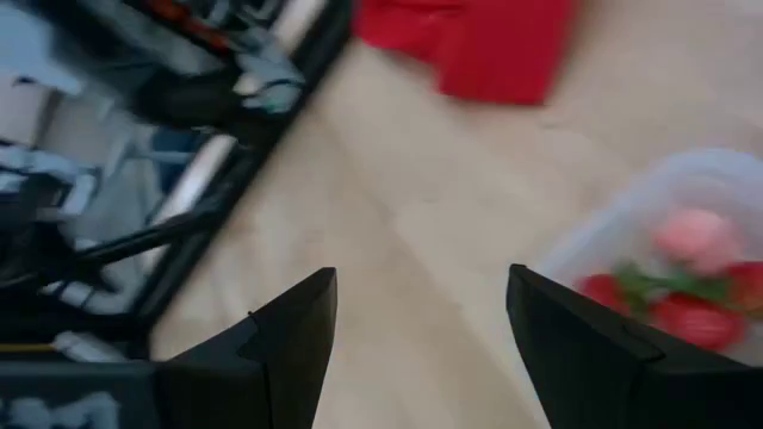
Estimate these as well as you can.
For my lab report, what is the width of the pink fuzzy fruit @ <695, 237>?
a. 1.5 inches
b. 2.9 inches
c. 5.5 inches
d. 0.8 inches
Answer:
a. 1.5 inches
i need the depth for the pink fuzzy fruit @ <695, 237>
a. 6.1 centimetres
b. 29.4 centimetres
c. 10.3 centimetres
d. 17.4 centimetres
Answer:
d. 17.4 centimetres
